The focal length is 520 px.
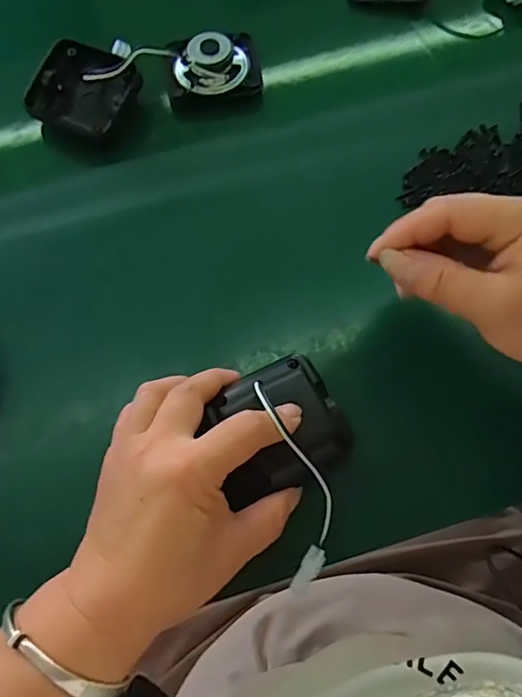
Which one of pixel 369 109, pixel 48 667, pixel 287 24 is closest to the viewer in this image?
pixel 48 667

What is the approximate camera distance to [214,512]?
9.27 inches

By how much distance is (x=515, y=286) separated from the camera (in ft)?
0.738

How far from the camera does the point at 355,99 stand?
41.0 cm

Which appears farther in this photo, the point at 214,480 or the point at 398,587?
the point at 398,587

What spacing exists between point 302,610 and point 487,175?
343 mm

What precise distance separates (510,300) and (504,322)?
0.011 meters

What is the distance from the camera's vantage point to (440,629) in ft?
1.213

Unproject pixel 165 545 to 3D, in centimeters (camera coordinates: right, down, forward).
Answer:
(-4.1, 8.5, 22.5)

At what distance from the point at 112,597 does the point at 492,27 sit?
48.2 centimetres

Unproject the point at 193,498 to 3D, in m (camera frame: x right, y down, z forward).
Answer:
(-0.029, 0.066, 0.230)

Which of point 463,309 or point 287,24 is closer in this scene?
point 463,309

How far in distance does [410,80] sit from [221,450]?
327 mm

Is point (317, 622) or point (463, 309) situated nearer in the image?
point (463, 309)

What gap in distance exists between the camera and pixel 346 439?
0.291m

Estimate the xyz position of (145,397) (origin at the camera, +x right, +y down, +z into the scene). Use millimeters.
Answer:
(-61, 26, 278)

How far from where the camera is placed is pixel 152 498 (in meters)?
0.230

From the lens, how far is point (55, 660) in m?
0.210

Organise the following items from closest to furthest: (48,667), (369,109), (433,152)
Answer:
(48,667) → (433,152) → (369,109)

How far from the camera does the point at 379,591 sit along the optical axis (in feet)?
1.350

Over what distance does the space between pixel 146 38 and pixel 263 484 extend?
65.8cm

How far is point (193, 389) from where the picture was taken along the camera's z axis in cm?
27.5
